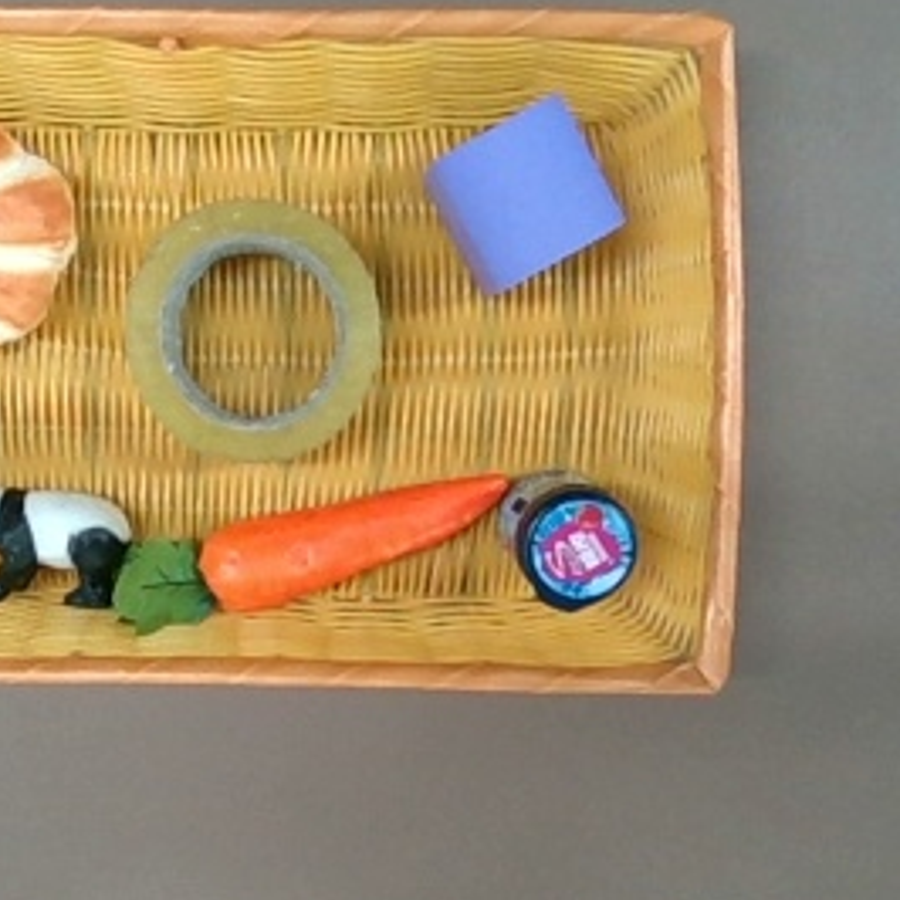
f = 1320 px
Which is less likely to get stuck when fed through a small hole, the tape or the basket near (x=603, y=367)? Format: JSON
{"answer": "the tape"}

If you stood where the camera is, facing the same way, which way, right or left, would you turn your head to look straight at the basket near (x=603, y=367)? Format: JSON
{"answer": "right"}

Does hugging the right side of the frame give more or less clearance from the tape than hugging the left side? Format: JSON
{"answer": "more"}

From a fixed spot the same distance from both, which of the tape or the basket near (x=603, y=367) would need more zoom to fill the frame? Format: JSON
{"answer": "the tape"}

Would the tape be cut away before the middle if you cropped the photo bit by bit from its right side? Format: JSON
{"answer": "no"}

